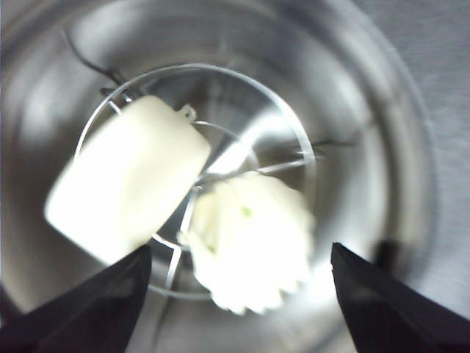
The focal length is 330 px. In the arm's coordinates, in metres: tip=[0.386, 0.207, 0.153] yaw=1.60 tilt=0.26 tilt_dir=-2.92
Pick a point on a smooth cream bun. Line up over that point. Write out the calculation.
Smooth cream bun: at (125, 187)
Going straight down, the gripper lands at: (244, 250)
Offset right in the picture: about -0.043 m
Offset up in the picture: about 0.024 m
Picture right, in the arm's axes = (cos(yaw), sin(yaw)) = (cos(1.60), sin(1.60)) = (-0.029, 1.000)
Picture up, in the arm's axes = (-sin(yaw), cos(yaw)) = (-1.000, -0.029)
Move = offset right * picture right + offset up * picture up = -0.043 * (-0.029, 1.000) + 0.024 * (-1.000, -0.029) = (-0.023, -0.044) m
Goal = tip + move = (0.386, 0.207) + (-0.023, -0.044) = (0.363, 0.163) m
Length of the move = sqrt((-0.023)^2 + (-0.044)^2) = 0.050 m
Lined up before the move (within 0.02 m)? 0.050 >= 0.02, so no
